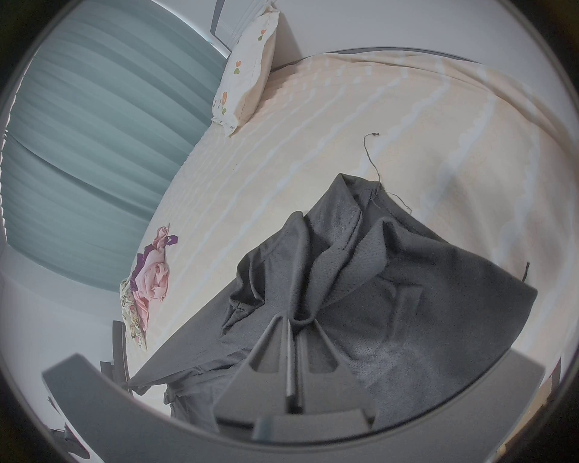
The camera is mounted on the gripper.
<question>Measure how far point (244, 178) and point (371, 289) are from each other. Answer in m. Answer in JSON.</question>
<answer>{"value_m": 0.268}</answer>
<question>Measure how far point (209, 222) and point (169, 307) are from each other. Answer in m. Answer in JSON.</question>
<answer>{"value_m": 0.254}</answer>
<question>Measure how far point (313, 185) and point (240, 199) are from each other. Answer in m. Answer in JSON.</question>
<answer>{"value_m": 0.138}</answer>
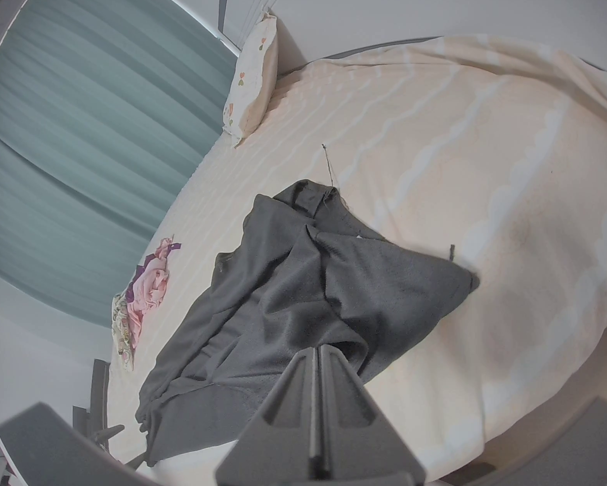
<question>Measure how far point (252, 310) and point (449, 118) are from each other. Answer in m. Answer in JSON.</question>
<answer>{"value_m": 0.293}</answer>
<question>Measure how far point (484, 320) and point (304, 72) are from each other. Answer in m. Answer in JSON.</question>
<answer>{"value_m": 0.764}</answer>
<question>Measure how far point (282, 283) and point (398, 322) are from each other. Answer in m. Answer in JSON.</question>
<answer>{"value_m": 0.089}</answer>
